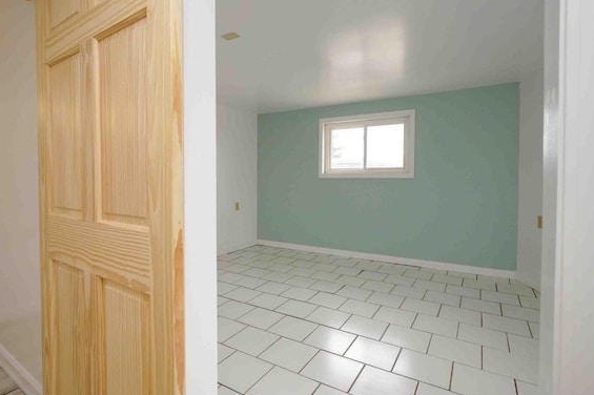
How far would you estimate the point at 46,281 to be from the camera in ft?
3.81

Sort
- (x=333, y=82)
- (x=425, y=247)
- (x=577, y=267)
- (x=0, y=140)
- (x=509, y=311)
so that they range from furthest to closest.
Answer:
1. (x=425, y=247)
2. (x=333, y=82)
3. (x=509, y=311)
4. (x=0, y=140)
5. (x=577, y=267)

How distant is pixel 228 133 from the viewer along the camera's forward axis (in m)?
4.66

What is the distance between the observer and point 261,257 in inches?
176

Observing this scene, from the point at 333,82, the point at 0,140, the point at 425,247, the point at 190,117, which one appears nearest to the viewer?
the point at 190,117

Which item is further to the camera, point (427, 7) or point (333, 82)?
point (333, 82)

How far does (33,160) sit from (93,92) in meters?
0.84

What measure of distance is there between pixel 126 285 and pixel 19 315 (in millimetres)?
1383

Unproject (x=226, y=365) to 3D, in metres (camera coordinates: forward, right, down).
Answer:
(1.89, -0.48, 1.13)

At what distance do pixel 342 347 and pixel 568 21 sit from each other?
7.05 feet

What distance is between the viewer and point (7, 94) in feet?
5.06

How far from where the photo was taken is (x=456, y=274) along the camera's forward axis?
3708 mm

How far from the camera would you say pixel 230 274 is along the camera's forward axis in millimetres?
3669

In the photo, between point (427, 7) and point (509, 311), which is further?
point (509, 311)

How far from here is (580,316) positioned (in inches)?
20.5

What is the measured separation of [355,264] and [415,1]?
3.28 meters

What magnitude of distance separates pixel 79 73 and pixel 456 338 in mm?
2858

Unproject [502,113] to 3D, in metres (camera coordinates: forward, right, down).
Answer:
(3.46, 2.53, -1.04)

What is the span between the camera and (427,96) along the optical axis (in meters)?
3.85

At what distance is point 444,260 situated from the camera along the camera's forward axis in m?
3.88

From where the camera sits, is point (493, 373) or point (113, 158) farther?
point (493, 373)

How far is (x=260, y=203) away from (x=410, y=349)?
3.69m

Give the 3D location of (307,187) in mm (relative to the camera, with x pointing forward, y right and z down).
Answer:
(4791, 172, -181)
